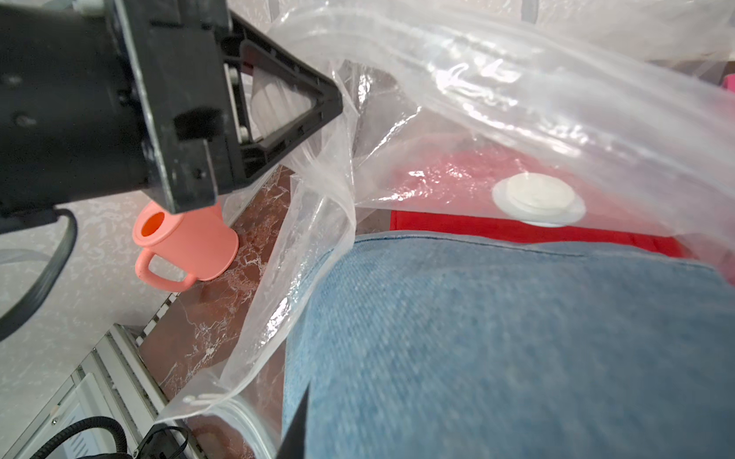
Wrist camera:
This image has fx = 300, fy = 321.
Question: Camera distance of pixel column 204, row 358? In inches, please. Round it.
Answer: 16in

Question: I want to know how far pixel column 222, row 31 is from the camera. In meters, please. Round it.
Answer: 0.09m

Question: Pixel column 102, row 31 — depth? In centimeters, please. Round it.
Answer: 9cm

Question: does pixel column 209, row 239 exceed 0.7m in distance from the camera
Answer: No

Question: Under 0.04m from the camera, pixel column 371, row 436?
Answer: No

